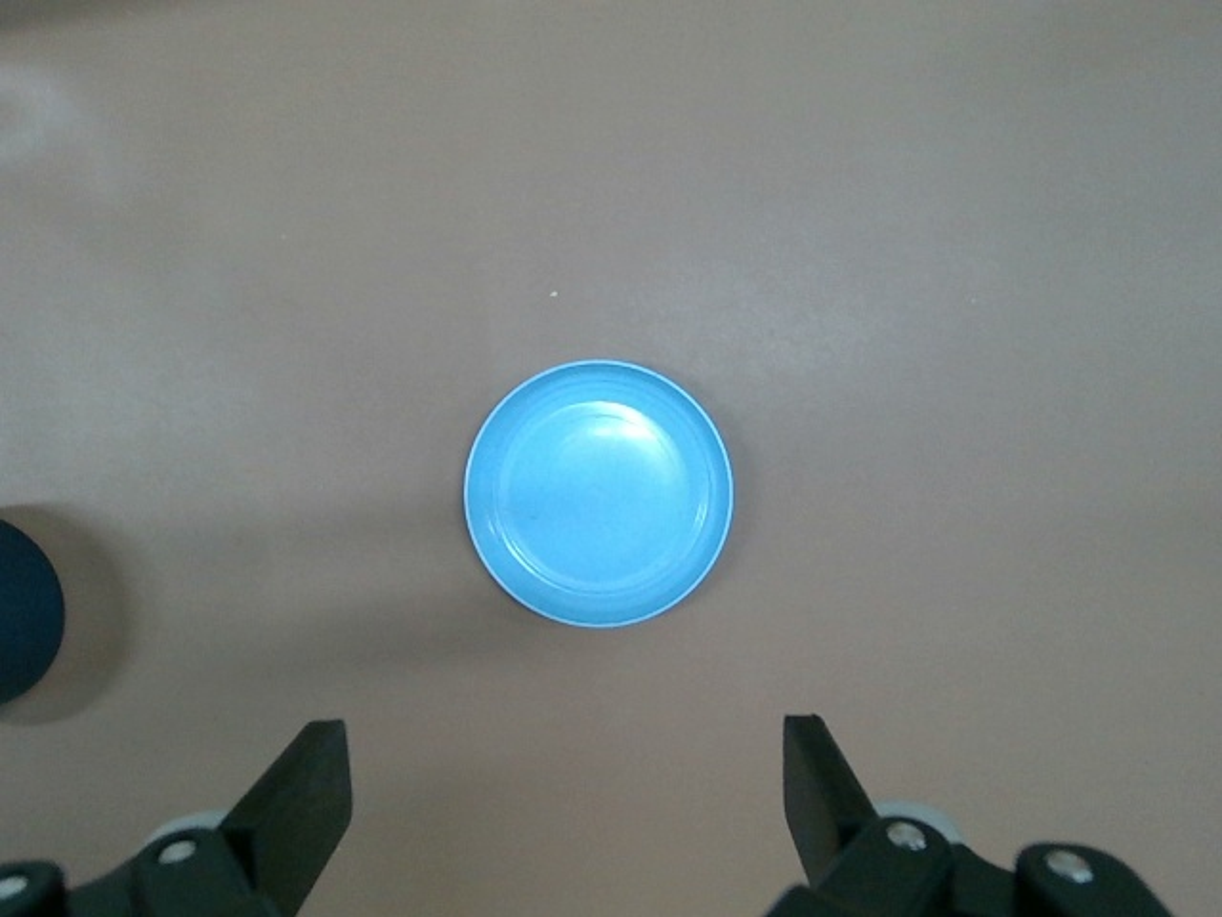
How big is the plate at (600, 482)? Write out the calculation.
Physical size ≈ 19.7 cm
Edge pixels: (464, 493), (732, 493)
Apparent size = 732 − 464 = 268 px
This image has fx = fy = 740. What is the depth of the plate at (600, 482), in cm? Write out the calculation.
Distance from the camera = focal length × physical size / apparent size = 740 × 19.7 / 268 = 54.4 cm
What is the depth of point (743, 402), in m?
0.559
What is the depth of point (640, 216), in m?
0.550
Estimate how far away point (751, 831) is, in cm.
58.4
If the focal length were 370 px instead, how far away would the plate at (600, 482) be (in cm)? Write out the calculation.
Distance from the camera = focal length × physical size / apparent size = 370 × 19.7 / 268 = 27.2 cm
